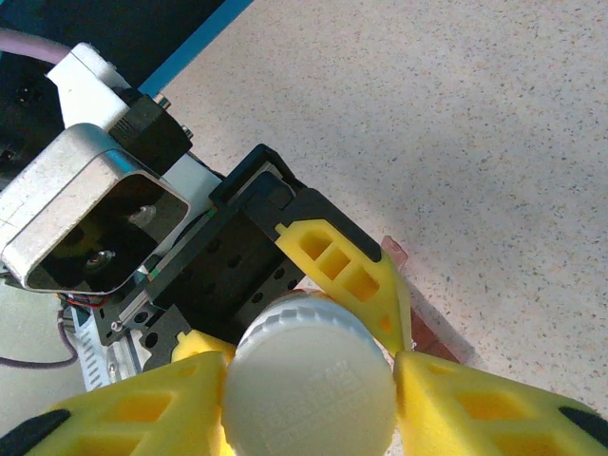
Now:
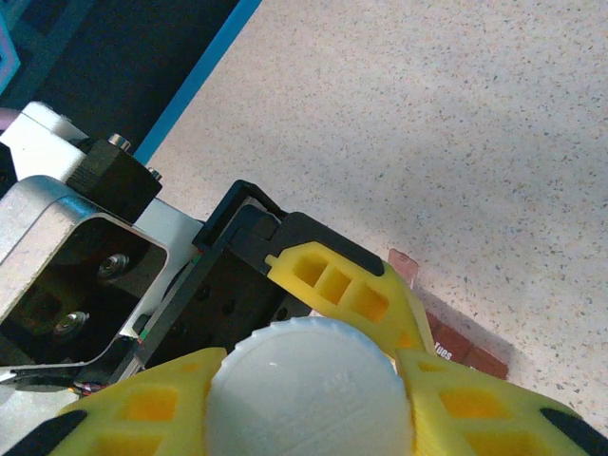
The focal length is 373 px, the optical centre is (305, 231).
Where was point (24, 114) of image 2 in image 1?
[73, 54]
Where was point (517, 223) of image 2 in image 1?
[510, 238]
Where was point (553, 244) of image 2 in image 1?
[537, 266]
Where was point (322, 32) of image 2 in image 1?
out of view
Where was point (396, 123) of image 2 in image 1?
[422, 109]
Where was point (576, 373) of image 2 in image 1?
hidden
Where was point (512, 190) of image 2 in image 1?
[515, 206]
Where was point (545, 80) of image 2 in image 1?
[580, 104]
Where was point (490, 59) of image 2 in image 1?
[533, 67]
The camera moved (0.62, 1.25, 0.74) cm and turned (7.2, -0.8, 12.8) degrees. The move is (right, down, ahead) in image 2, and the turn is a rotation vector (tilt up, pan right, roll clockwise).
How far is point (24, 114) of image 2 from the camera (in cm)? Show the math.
Same point in image 1: (73, 54)
Lens distortion: small
With the camera's turn undone = (73, 54) rotated by (-7.2, 0.8, -12.8) degrees = (63, 161)
Shift in y = 161 - 114 = 47 px
Pixels from centre = 161 - 231 = -70 px
Depth = (focal length * move down - pixels from centre * move ahead) / shift = (373 * 1.25 - (-70) * 0.74) / 47 = (466.25 - (-51.8)) / 47 = 518.05 / 47 = 11.0 cm
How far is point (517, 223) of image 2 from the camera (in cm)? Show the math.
Same point in image 1: (510, 238)
Lens distortion: small
With the camera's turn undone = (510, 238) rotated by (-7.2, 0.8, -12.8) degrees = (519, 238)
Shift in y = 238 - 223 = 15 px
Pixels from centre = 238 - 231 = 7 px
Depth = (focal length * move down - pixels from centre * move ahead) / shift = (373 * 1.25 - 7 * 0.74) / 15 = (466.25 - 5.18) / 15 = 461.07 / 15 = 30.7 cm
